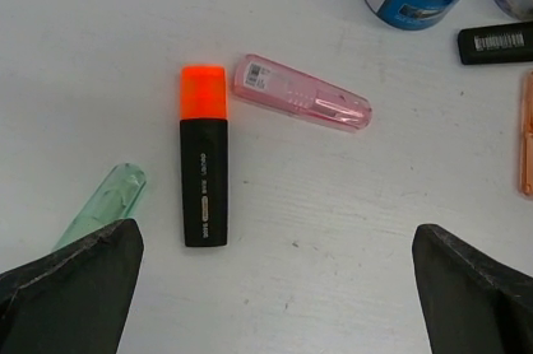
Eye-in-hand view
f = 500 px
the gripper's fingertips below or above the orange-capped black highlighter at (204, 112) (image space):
below
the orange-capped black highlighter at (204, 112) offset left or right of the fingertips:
46 millimetres to the left
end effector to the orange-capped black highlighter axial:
128 millimetres
